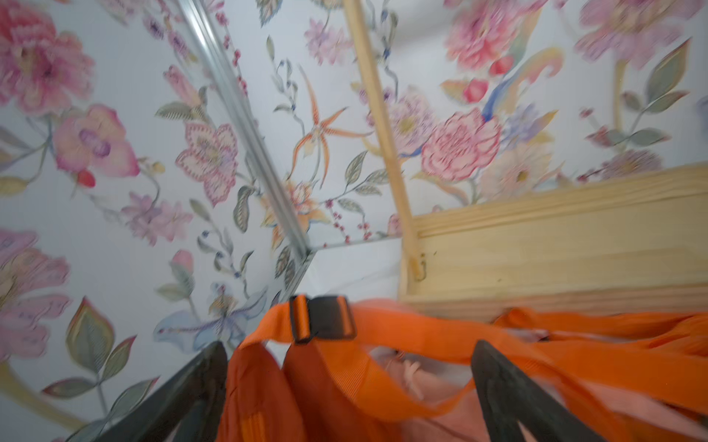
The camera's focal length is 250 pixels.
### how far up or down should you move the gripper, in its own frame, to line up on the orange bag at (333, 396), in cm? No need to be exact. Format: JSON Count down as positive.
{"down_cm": 14}

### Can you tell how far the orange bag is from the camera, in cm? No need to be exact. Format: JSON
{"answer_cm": 22}

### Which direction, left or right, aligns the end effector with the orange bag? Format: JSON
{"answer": "left"}

